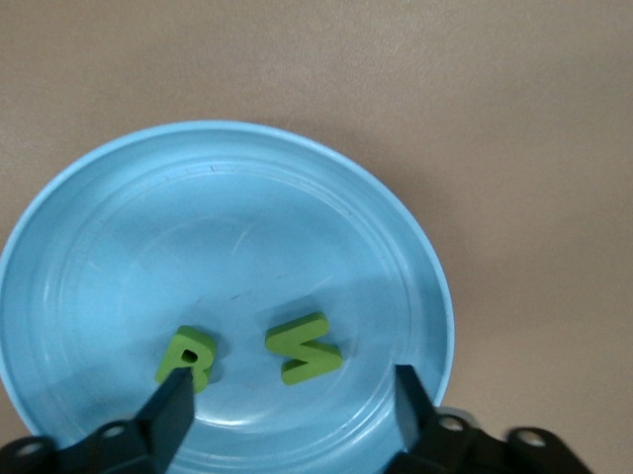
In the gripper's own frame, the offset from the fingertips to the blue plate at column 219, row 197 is 33 mm left, 77 mm up and 14 mm forward.
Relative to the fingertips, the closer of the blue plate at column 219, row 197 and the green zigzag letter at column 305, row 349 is the green zigzag letter.
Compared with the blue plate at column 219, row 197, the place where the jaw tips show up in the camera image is lower.
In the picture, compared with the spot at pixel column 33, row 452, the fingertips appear higher.
